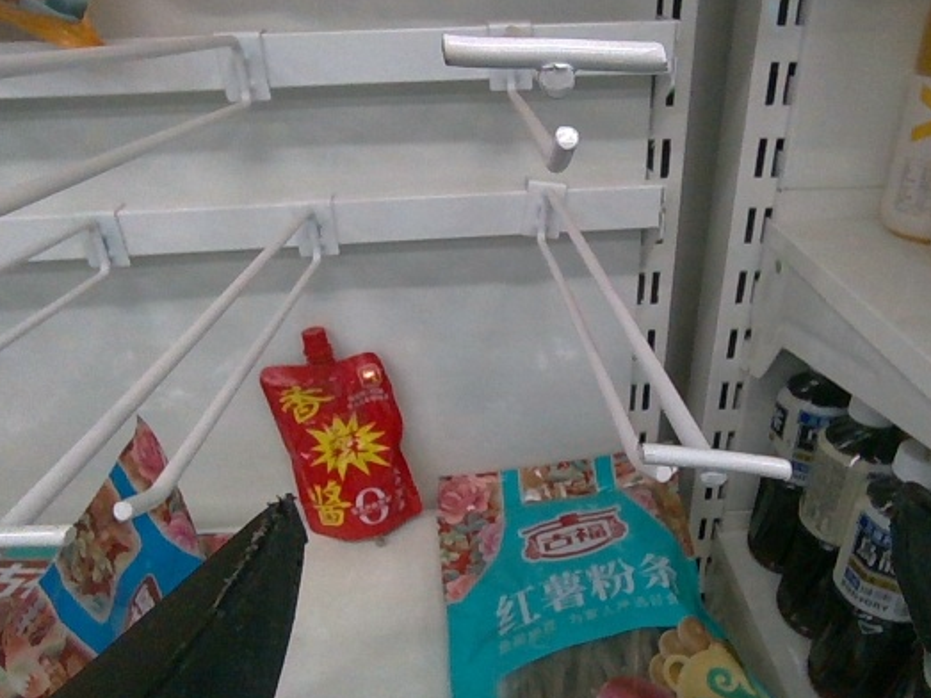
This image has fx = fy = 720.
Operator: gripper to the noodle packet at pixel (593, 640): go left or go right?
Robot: Right, I think.
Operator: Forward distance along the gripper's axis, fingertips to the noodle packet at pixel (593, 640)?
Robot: 8in along the approach axis.
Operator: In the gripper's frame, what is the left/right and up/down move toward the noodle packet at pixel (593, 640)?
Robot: Move 1in to the right and 11in down.
